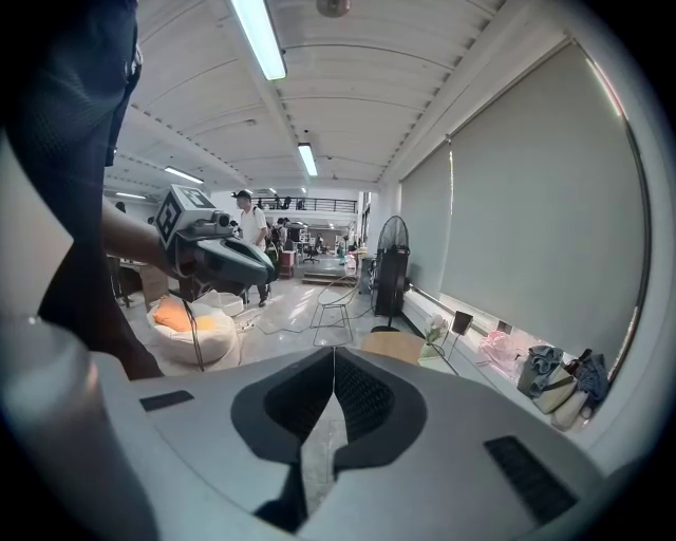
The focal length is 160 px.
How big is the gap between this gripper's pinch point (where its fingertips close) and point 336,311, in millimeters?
2559

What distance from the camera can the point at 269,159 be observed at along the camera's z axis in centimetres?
297.1

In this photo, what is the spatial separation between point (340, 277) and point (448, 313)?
2.920 m

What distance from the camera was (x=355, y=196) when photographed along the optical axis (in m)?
4.866

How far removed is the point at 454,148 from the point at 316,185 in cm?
336.9

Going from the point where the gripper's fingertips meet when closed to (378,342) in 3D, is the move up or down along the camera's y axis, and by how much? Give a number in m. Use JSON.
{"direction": "down", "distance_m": 0.455}

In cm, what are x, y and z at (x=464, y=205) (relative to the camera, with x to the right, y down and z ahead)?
(139.8, -69.2, 140.0)

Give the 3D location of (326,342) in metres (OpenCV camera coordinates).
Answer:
(-0.106, 0.837, 1.701)

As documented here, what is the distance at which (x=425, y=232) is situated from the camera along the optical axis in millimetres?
2215

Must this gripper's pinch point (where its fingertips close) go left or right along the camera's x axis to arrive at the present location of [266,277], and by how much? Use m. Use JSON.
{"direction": "left", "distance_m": 0.079}

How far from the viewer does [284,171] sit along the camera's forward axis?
11.866 feet

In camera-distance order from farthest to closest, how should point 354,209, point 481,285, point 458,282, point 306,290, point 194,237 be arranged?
1. point 354,209
2. point 306,290
3. point 458,282
4. point 481,285
5. point 194,237

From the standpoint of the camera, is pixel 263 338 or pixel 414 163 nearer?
pixel 263 338

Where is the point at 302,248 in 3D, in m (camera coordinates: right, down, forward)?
(-1.080, -0.641, 5.021)

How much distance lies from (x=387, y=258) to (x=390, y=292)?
0.541 meters

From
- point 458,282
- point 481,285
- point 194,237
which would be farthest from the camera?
point 458,282

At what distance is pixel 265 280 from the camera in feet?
0.617

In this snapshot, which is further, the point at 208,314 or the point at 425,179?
the point at 425,179

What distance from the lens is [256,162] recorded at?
306.7 cm

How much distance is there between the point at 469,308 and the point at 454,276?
1.322 ft

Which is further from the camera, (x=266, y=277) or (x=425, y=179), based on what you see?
(x=425, y=179)

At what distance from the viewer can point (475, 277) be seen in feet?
4.081

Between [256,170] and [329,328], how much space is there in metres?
4.109

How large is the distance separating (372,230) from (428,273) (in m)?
2.331

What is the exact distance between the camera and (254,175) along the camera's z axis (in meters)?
3.776

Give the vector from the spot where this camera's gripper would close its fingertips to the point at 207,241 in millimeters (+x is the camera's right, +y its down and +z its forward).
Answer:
(-164, -89, 71)

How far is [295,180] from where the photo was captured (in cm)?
399.3
